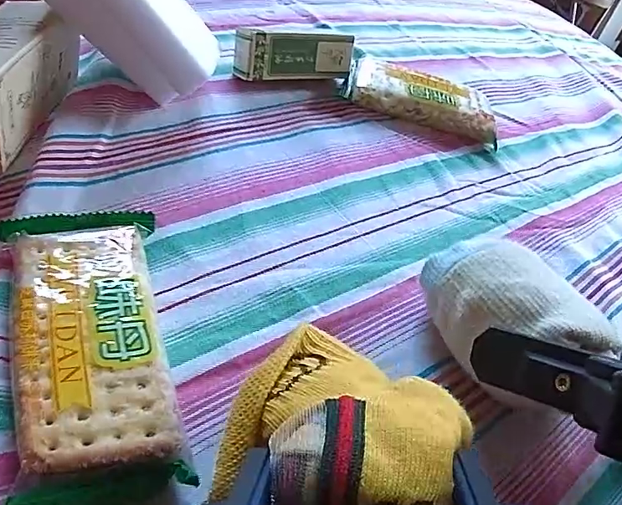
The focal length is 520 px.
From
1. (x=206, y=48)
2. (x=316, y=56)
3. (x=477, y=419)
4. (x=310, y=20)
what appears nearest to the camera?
(x=477, y=419)

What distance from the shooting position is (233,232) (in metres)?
0.213

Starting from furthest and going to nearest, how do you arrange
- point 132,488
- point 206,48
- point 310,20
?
point 310,20
point 206,48
point 132,488

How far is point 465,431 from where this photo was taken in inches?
4.58

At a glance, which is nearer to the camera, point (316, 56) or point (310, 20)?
point (316, 56)

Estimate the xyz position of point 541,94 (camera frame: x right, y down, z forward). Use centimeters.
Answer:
(20.0, -14.7, 41.3)

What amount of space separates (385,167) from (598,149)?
0.219 meters

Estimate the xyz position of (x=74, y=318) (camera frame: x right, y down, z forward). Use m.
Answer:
(-0.072, 0.018, 0.145)

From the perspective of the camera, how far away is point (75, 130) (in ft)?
0.745

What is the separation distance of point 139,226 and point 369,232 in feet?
0.334

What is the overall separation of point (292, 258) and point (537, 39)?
0.492m

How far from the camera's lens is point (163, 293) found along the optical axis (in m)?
0.183

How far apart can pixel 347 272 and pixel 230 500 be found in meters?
0.130

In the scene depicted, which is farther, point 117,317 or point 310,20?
point 310,20

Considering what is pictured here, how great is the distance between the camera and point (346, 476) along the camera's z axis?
0.332 ft

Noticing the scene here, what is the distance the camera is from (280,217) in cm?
22.6

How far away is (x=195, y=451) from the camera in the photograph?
14.5cm

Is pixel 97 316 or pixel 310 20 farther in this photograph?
pixel 310 20

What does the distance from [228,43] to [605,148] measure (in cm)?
30.8

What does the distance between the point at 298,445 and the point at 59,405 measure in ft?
0.224

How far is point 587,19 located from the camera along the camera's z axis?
1634 millimetres

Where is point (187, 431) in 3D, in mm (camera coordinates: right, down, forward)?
(-39, 54, 149)

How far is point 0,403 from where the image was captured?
4.97 inches
